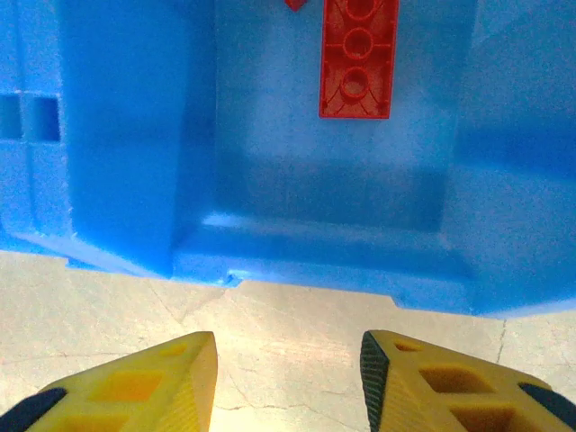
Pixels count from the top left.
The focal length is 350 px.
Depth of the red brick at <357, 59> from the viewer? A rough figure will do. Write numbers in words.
six inches
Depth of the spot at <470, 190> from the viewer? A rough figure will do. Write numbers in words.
six inches
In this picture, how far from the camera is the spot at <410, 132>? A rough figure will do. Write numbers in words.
seven inches
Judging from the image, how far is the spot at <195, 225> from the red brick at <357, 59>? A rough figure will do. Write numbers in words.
four inches
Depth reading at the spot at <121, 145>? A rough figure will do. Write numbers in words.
four inches
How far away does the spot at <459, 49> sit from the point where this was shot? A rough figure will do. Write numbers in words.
seven inches
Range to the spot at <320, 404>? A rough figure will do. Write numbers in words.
nine inches
